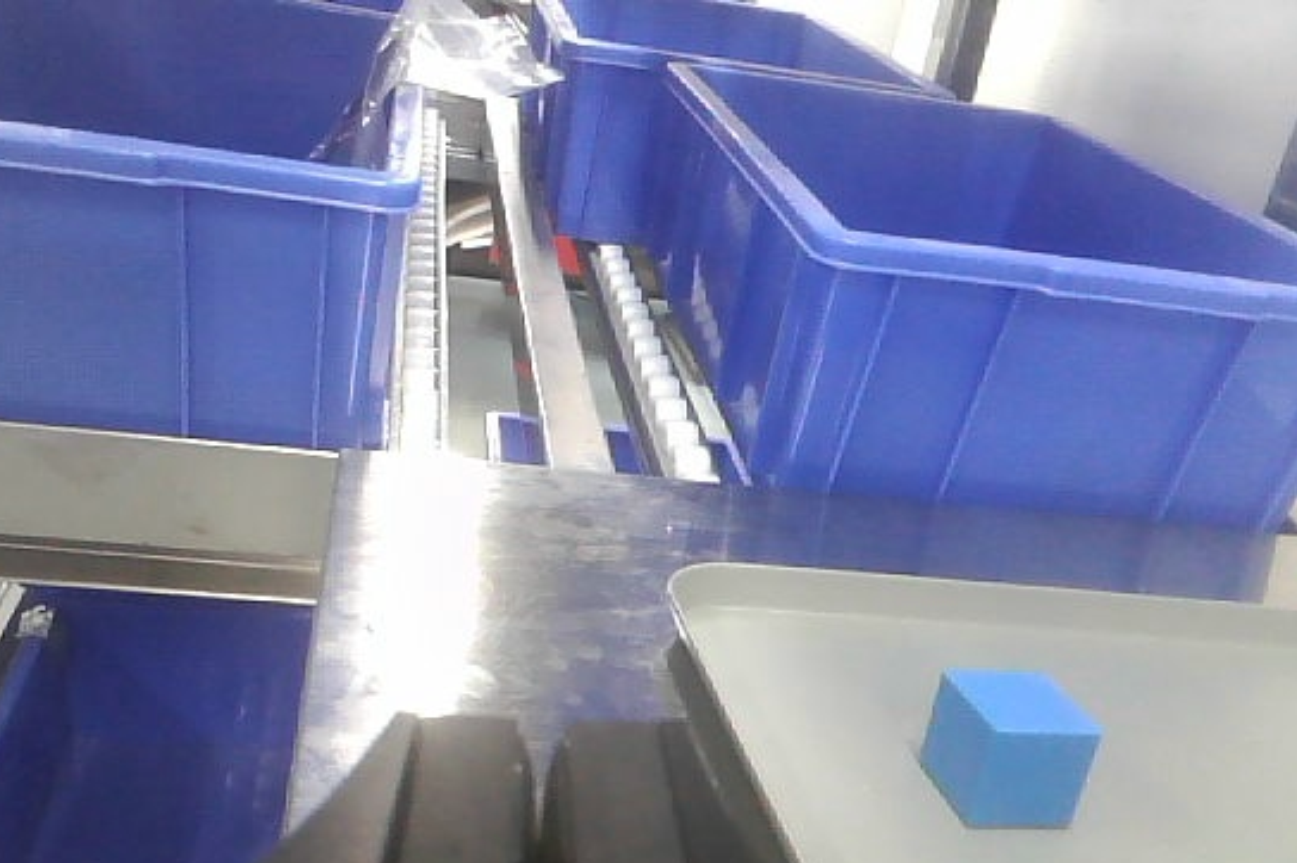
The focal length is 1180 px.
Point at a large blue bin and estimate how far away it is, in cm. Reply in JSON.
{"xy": [118, 797], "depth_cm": 132.8}
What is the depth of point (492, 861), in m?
0.092
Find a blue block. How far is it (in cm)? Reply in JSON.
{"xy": [1007, 752], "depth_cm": 35.0}
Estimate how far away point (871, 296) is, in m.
0.583
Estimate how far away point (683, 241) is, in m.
0.879
